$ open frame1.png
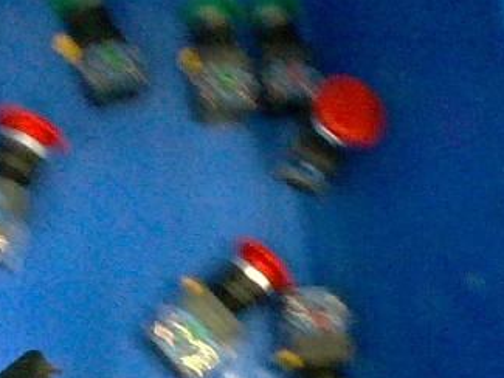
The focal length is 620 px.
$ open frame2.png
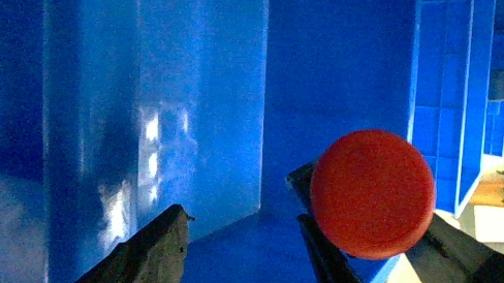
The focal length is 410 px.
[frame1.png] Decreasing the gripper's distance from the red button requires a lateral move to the right.
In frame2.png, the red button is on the right.
